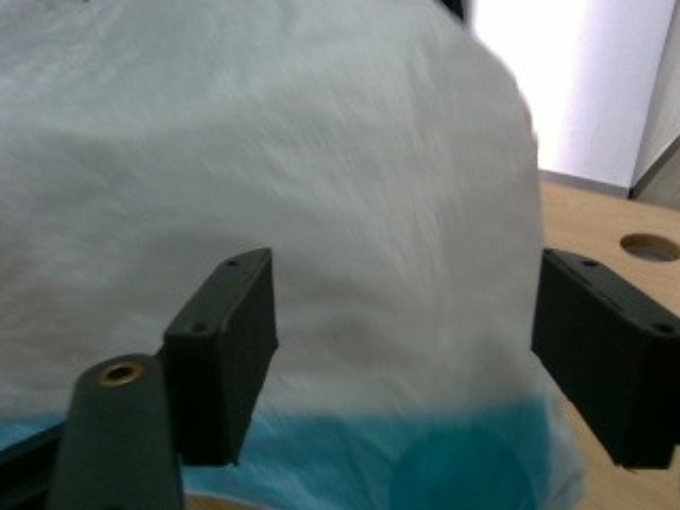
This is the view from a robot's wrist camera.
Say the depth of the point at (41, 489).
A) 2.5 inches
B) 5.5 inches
A)

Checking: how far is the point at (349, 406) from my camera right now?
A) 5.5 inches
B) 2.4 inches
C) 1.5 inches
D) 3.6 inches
A)

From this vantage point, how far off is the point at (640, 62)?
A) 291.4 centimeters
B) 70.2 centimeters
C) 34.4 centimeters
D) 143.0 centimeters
D)

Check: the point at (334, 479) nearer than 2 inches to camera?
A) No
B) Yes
A)

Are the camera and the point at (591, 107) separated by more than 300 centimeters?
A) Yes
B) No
B)

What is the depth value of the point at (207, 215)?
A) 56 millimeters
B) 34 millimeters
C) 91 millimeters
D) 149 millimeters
D)

